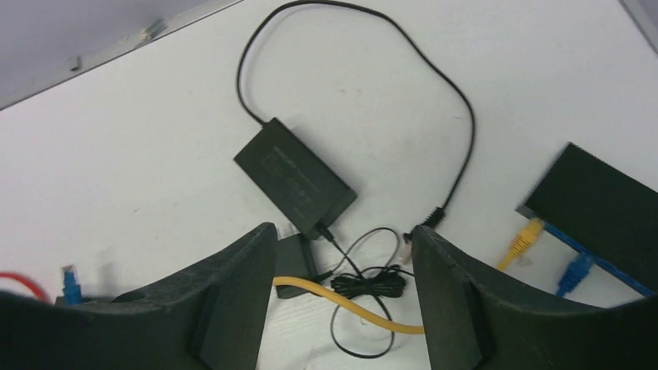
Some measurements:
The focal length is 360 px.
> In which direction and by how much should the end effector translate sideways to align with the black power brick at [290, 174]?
50mm left
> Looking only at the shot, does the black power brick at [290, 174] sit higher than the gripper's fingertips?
yes
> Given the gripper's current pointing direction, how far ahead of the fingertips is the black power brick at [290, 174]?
about 135mm
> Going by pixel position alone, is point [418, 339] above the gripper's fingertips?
no
